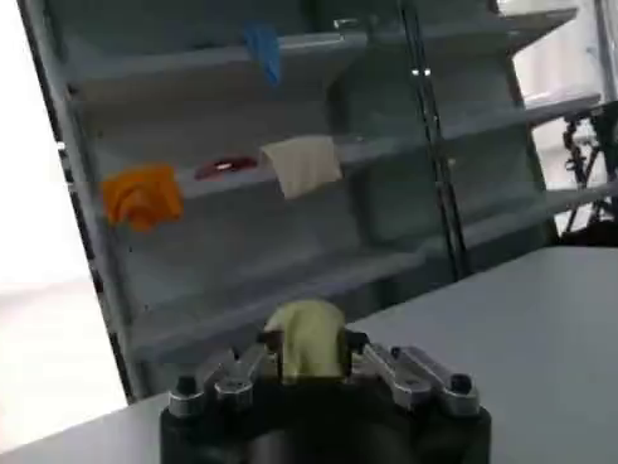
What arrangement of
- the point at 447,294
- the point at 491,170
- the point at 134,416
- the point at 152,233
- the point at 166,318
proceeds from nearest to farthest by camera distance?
1. the point at 134,416
2. the point at 447,294
3. the point at 166,318
4. the point at 152,233
5. the point at 491,170

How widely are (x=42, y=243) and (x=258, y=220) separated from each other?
0.777m

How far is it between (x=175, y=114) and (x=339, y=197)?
67.3 centimetres

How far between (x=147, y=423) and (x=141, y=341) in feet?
2.056

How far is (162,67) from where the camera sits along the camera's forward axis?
3.502 feet

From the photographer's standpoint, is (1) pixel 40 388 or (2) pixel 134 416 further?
(1) pixel 40 388

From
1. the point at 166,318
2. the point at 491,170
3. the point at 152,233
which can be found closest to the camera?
the point at 166,318

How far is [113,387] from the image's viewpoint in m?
1.507

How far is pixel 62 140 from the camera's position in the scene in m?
0.852

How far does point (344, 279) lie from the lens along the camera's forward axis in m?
1.221

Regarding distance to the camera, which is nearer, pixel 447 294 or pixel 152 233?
pixel 447 294

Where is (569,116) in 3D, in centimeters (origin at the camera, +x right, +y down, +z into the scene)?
(120.1, -53.2, 198.2)

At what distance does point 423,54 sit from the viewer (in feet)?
3.912

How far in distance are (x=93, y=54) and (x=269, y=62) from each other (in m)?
0.639

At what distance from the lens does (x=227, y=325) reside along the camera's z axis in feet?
3.531

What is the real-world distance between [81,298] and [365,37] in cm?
132.9

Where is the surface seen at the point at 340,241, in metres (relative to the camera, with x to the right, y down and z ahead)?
(0.120, 0.037, 1.630)

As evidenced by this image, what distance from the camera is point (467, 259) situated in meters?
1.254

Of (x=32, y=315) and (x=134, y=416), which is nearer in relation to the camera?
(x=134, y=416)

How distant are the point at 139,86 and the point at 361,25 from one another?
2.363 ft

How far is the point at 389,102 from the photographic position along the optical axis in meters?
1.327

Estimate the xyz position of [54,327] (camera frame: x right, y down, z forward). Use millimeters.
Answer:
(-919, 343, 1439)

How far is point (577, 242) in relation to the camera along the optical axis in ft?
6.010
